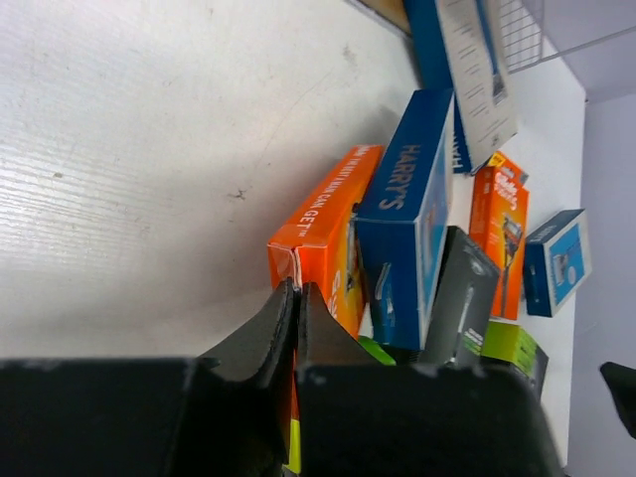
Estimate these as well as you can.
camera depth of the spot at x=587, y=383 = 71.4cm
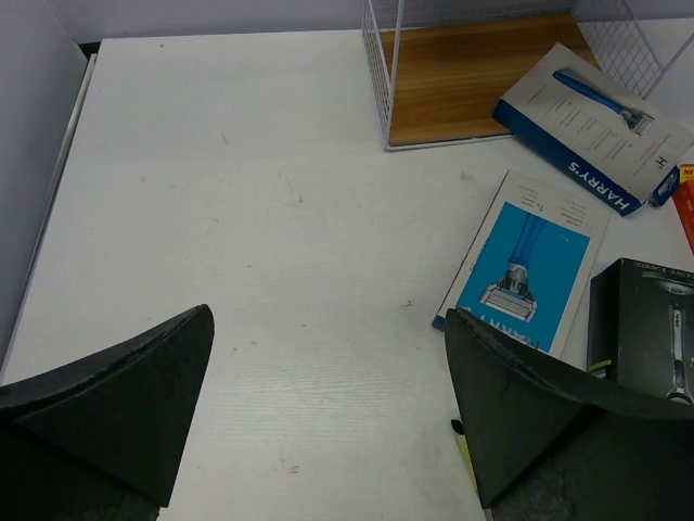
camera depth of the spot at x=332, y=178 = 49.5cm
